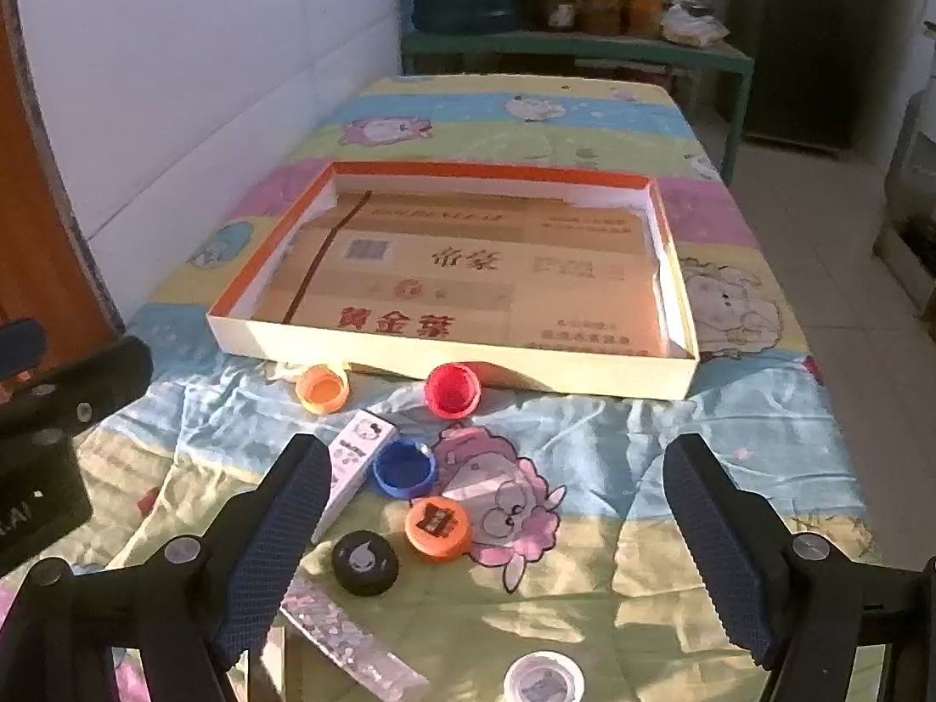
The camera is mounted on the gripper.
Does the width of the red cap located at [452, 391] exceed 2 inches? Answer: No
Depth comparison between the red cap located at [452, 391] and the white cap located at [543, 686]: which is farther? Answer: The red cap
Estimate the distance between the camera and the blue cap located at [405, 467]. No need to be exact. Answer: ~10 inches
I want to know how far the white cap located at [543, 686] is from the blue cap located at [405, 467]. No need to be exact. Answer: ~5 inches
